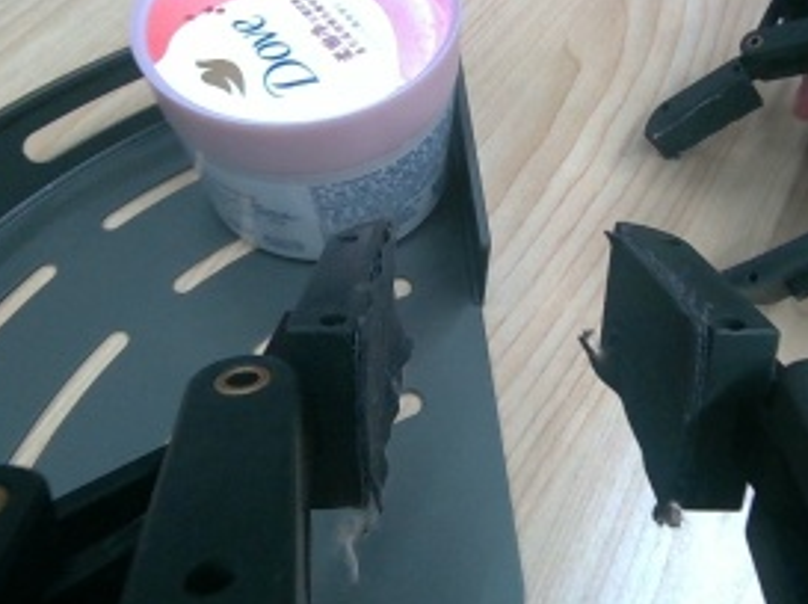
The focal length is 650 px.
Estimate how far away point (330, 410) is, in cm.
7.9
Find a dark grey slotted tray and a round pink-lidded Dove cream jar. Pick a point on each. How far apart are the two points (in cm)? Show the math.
Dark grey slotted tray: pixel (436, 555), depth ≈ 17.8 cm
Round pink-lidded Dove cream jar: pixel (297, 10), depth ≈ 18.7 cm
Difference in the image plane ≈ 16.0 cm
Depth difference = 18.7 - 17.8 = 0.9 cm
Distance = sqrt(difference in the image plane^2 + depth difference^2) = sqrt(16.0^2 + 0.9^2) = 16.0 cm
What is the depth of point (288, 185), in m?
0.185
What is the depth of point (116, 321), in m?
0.213
